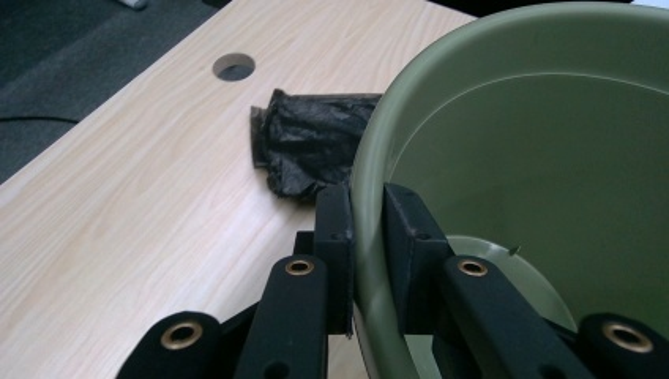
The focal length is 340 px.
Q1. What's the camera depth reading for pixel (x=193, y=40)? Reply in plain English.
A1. The camera is 42.4 cm from pixel (x=193, y=40).

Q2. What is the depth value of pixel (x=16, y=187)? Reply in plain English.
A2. The camera is 31.3 cm from pixel (x=16, y=187).

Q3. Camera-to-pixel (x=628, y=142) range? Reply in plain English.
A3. About 17.2 cm.

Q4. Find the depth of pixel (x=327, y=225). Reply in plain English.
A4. Close to 8.1 cm.

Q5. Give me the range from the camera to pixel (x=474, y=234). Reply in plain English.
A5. Looks like 22.1 cm.

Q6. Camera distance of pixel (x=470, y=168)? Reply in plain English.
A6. 19.2 cm.

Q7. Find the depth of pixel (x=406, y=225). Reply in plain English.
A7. Somewhere near 7.8 cm.

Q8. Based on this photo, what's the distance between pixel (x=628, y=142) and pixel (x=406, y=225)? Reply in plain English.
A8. I'd say 16.6 cm.

